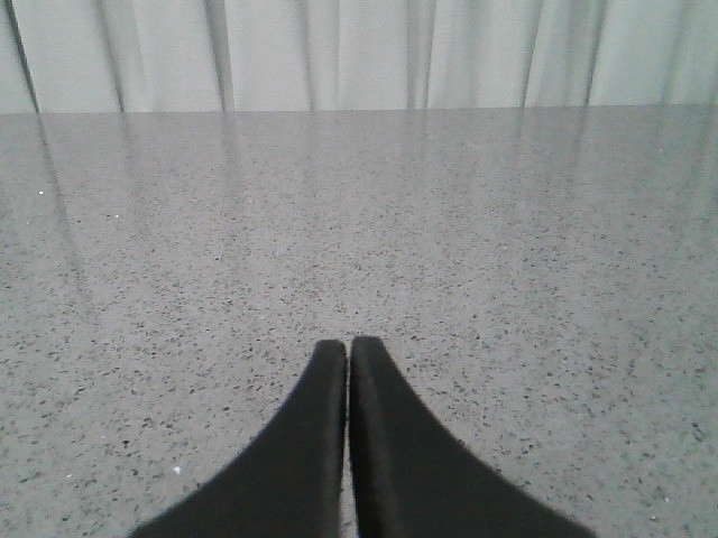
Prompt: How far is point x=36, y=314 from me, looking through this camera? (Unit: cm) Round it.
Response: I'd estimate 31 centimeters.

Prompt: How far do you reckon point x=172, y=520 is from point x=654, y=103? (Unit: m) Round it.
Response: Around 0.83 meters.

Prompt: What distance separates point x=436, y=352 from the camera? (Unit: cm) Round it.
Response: Close to 27 centimeters.

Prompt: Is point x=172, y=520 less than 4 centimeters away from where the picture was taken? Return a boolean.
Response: False

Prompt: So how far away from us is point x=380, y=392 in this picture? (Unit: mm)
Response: Maybe 94 millimeters.

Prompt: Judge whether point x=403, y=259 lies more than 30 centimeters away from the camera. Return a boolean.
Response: True

